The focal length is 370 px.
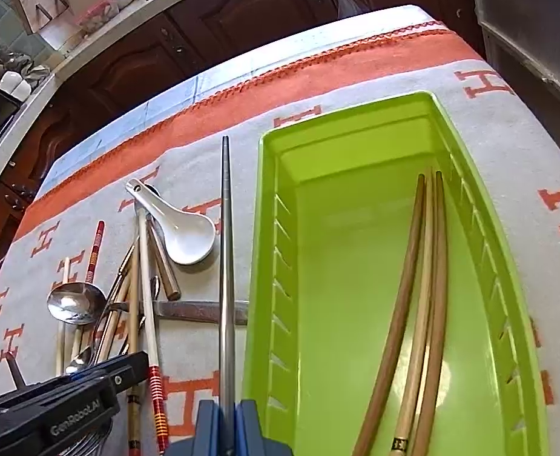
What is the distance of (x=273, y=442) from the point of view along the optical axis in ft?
0.291

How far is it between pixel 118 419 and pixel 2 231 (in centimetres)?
57.7

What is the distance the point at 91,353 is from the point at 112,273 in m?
0.078

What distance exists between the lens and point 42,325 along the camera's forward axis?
1.009 ft

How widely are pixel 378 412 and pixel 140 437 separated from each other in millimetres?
146

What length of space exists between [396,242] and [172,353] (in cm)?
15.6

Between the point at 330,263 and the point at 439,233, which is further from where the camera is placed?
the point at 330,263

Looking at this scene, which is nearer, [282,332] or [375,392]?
[375,392]

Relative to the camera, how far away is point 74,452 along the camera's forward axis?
0.193 meters

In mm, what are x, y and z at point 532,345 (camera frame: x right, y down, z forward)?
(92, 34, 105)

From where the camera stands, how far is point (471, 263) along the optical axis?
0.181m

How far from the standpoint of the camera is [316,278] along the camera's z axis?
8.39 inches

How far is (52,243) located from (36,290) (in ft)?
0.230

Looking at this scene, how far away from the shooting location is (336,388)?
0.551ft

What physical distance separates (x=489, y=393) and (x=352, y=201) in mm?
143

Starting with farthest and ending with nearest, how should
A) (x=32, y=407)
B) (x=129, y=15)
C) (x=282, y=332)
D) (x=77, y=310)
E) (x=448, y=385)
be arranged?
1. (x=129, y=15)
2. (x=77, y=310)
3. (x=282, y=332)
4. (x=448, y=385)
5. (x=32, y=407)

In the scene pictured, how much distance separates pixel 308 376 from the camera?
17.7 cm

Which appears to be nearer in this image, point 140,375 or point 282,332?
point 282,332

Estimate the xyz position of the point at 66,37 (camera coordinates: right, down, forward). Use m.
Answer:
(-0.659, -0.691, 0.981)

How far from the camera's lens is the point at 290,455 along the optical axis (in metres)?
0.084

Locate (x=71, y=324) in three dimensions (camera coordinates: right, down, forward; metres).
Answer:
(-0.187, 0.081, 0.286)

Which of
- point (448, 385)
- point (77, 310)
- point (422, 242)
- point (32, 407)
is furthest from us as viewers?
point (77, 310)

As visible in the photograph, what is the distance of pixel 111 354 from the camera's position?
243 mm
